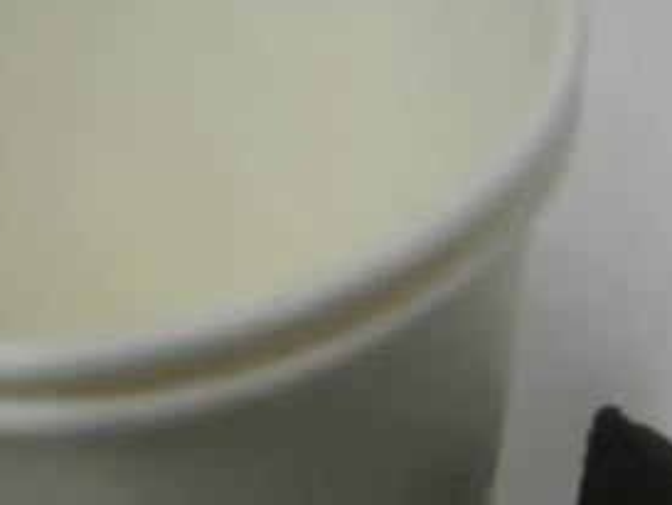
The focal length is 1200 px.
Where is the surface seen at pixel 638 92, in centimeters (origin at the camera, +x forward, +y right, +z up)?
(23.4, 5.7, 3.0)

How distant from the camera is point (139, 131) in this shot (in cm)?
13.5

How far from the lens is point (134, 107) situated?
134mm

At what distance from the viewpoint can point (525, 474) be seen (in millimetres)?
167

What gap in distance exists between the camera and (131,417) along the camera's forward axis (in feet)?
0.261

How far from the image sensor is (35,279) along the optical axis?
0.133 metres

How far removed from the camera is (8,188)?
0.420 feet

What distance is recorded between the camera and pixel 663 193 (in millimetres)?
211

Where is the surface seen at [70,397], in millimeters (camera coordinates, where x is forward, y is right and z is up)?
(79, -18, -10)

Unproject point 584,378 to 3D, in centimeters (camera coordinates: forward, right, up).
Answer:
(18.0, 3.6, -1.8)

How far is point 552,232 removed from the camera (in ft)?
0.675

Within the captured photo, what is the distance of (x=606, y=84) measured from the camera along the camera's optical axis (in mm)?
238
